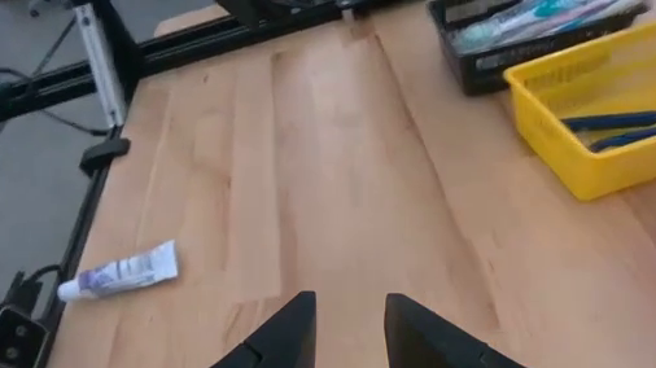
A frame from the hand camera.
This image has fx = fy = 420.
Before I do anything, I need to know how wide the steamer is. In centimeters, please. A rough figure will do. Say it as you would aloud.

Steamer not found

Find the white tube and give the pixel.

x=119, y=271

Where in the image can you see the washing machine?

Can't see any washing machine

